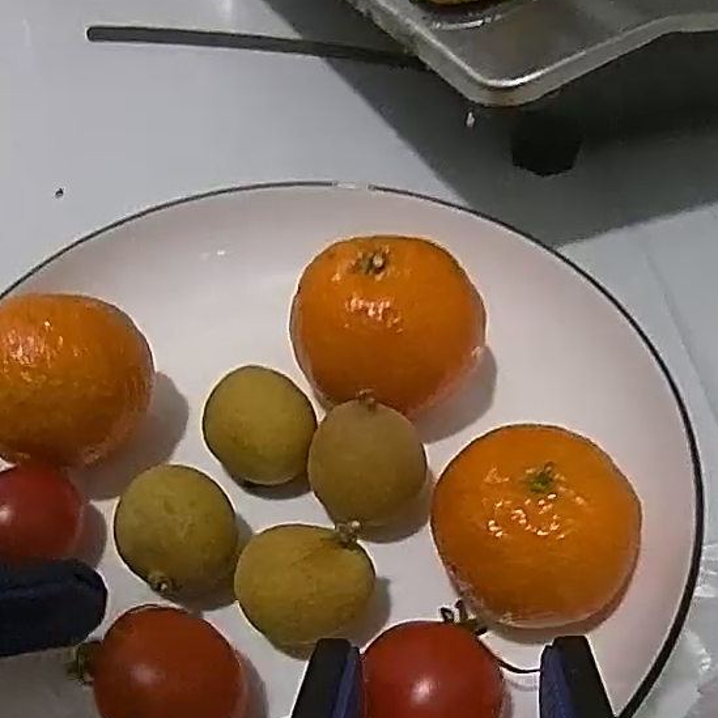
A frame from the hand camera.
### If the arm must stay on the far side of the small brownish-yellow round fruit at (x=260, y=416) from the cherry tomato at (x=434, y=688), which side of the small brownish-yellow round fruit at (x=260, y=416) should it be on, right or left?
Left

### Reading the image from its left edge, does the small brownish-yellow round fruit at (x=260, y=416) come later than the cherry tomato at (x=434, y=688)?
No

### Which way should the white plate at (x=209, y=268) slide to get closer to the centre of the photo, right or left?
Right

